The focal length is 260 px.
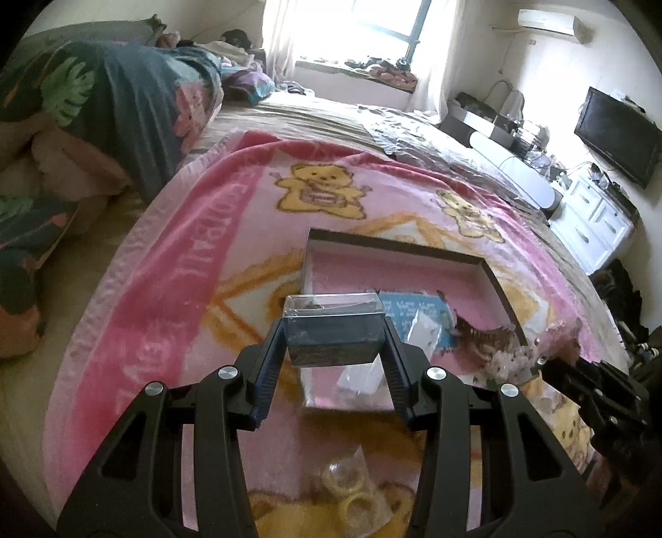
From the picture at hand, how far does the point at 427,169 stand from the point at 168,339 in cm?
78.5

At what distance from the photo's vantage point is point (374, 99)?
2.31m

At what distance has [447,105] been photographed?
7.316 ft

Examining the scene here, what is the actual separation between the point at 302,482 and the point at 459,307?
0.30 metres

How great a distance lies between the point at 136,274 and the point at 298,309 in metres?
0.27

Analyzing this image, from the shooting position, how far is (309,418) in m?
0.20

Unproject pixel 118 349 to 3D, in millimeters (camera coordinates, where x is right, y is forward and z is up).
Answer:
(-221, 187, -89)

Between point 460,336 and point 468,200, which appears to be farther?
point 468,200

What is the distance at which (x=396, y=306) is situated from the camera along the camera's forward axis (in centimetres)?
30.9

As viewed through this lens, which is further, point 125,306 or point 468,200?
point 468,200

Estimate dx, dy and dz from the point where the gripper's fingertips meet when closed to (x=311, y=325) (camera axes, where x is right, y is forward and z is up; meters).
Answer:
(-0.008, -0.028, 0.010)

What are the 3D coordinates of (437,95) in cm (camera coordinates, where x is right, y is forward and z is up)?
(110.9, 206.2, 175.0)

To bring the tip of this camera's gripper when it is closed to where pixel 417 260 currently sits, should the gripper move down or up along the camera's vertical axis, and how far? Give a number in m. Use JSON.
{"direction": "up", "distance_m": 0.041}

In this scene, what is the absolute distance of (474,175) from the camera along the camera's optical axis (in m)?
0.80

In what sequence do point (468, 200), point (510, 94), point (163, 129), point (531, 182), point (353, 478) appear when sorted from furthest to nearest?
point (510, 94) → point (531, 182) → point (468, 200) → point (163, 129) → point (353, 478)

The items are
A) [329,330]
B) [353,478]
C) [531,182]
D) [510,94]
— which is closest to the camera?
[329,330]

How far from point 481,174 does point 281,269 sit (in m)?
0.92

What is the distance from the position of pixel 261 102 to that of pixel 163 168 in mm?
957

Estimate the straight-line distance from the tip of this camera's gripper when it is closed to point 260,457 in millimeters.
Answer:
140

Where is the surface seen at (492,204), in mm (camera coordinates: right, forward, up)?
(525, 693, 193)

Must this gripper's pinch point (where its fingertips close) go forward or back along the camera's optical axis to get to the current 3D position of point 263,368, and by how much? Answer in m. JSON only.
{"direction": "back", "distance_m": 0.050}

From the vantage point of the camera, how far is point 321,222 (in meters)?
0.41

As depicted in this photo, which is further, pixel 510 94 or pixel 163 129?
pixel 510 94

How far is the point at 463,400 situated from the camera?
60 mm

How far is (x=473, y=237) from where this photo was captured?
500 mm

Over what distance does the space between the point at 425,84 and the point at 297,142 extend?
8.307ft

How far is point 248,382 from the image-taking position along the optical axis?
0.242 ft
